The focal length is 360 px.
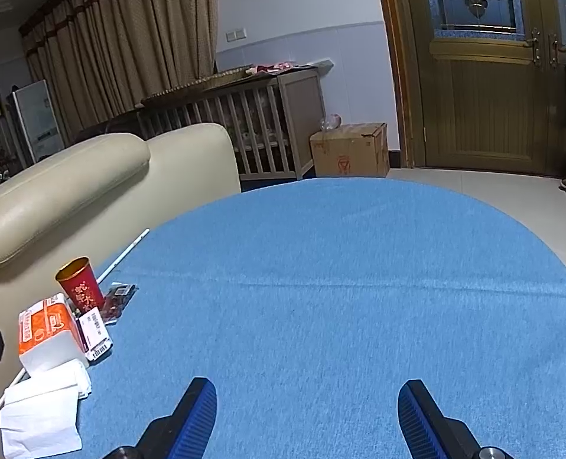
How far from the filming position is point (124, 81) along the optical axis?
3.071 meters

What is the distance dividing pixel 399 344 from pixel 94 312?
0.451 metres

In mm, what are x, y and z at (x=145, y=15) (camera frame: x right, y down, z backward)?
(-1218, -1950, -2665)

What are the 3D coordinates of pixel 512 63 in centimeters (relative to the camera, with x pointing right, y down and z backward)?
(152.4, -122.1, -194.7)

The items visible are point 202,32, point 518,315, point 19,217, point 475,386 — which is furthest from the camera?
point 202,32

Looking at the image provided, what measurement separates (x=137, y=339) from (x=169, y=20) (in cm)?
302.6

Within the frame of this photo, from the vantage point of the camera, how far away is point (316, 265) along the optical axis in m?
0.533

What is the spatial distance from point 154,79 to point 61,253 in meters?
2.833

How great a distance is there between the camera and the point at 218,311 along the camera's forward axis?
0.478 metres

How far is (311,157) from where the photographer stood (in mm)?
2422

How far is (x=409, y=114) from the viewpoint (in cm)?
242.6

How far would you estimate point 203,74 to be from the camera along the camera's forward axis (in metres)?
2.833

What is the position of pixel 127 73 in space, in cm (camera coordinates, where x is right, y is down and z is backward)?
(-146.9, -153.1, -301.0)

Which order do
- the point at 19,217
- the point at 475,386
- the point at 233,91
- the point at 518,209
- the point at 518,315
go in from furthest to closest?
the point at 233,91, the point at 518,209, the point at 19,217, the point at 518,315, the point at 475,386

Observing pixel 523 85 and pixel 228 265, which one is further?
pixel 523 85

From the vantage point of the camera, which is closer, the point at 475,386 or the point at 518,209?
the point at 475,386

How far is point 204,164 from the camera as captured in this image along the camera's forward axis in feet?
3.368

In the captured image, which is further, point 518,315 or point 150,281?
point 150,281

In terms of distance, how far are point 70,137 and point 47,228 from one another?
3.613 m

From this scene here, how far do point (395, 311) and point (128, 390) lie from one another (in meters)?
0.335

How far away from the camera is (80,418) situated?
0.341 metres

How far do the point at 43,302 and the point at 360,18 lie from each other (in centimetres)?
254.9

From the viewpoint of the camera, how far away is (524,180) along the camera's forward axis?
84.62 inches
